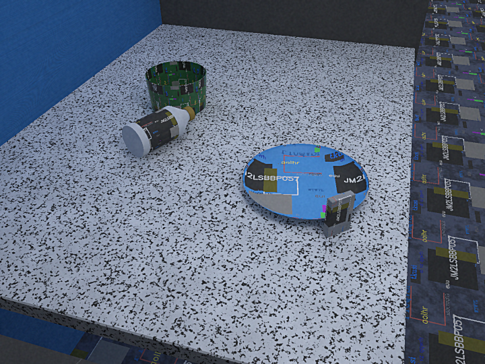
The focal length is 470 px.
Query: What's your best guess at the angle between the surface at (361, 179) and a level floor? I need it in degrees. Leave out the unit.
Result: 35
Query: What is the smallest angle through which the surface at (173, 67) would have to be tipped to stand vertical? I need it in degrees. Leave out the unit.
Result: 4
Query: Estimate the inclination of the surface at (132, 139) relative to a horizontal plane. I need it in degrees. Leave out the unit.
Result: 90
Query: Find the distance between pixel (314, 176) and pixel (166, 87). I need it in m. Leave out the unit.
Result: 0.366
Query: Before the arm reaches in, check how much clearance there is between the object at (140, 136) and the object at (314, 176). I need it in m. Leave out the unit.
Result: 0.161
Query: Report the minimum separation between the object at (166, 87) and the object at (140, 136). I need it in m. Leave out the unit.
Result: 0.029
